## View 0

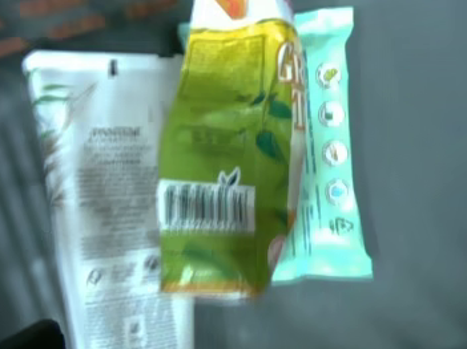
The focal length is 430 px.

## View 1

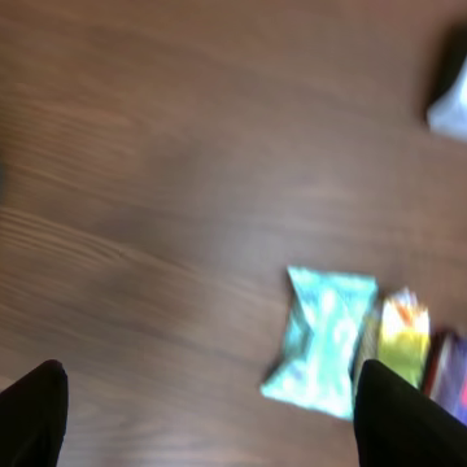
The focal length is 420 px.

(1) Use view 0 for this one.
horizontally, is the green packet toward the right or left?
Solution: right
